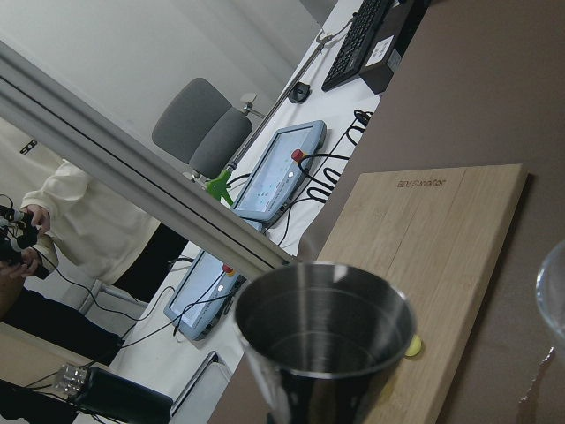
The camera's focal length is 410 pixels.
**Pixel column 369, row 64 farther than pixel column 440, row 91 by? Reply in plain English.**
Estimated 0.228 m.

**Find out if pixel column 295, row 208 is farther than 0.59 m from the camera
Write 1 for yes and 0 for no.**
1

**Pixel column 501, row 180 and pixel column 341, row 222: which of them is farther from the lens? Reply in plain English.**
Pixel column 341, row 222 is farther.

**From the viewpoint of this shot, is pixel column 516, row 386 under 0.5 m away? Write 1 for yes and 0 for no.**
1

